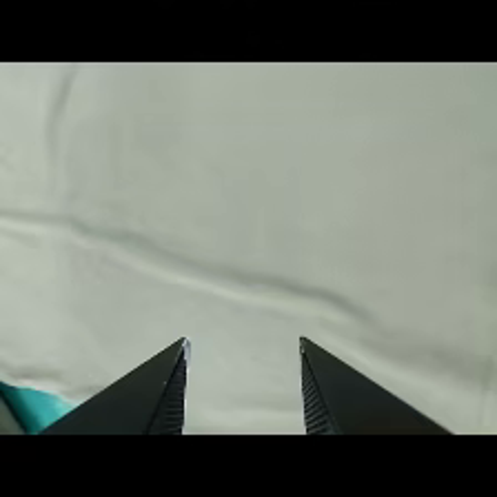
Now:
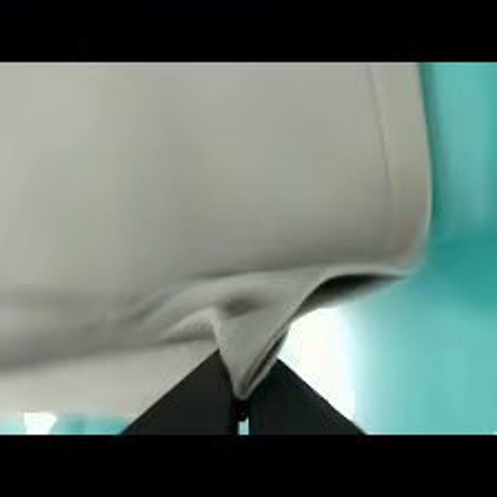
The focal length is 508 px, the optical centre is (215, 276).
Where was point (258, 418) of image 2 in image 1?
on the gripper
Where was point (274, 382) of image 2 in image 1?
on the gripper
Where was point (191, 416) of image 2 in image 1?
on the gripper
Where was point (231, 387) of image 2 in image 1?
on the gripper
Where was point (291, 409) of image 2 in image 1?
on the gripper
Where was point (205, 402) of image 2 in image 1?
on the gripper
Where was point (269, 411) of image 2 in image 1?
on the gripper
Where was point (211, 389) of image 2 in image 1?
on the gripper
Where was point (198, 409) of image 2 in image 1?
on the gripper
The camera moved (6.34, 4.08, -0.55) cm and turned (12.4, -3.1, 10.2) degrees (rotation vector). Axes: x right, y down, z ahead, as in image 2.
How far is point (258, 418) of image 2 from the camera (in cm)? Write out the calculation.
Same point in image 1: it moves with the camera, so can't triangulate
Depth ≈ 11.3 cm
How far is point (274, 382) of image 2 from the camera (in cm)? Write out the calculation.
Same point in image 1: it moves with the camera, so can't triangulate
Depth ≈ 12.8 cm
